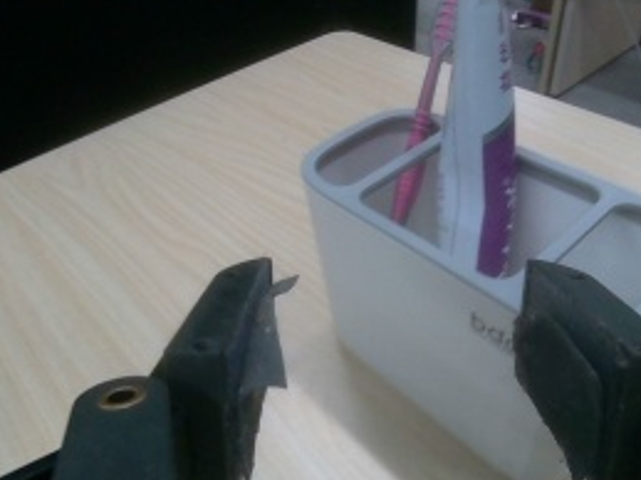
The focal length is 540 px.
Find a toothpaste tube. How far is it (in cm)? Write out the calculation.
Pixel: (478, 147)
Edge pixels: (446, 121), (513, 121)
Size in the image = 513 - 446 = 67 px
True size ≈ 2.7 cm
Depth = focal length · true size / size in the image = 540 · 2.7 / 67 = 21.8 cm
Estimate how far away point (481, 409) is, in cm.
21.9
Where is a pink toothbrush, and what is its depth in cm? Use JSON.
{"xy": [409, 181], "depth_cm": 23.9}
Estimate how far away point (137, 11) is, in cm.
77.2
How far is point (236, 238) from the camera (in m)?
0.376
